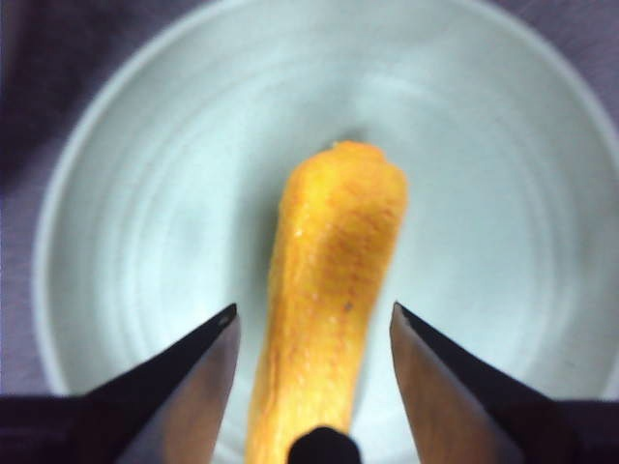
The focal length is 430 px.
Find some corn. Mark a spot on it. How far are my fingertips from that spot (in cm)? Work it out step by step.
Where the fingertips would meet: pixel (316, 314), depth: about 13.4 cm
Corn: pixel (333, 289), depth: about 13.5 cm
Ahead = object depth - fingertip depth = 13.5 - 13.4 = 0.1 cm
Right of the fingertips: about 0.5 cm
Down from the fingertips: about -0.8 cm
Straight-line distance = sqrt(ahead^2 + right^2 + down^2) = sqrt(0.1^2 + 0.5^2 + (-0.8)^2) = 0.9 cm
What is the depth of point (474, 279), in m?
0.178
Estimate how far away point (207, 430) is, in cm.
10.2
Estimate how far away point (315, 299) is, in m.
0.135
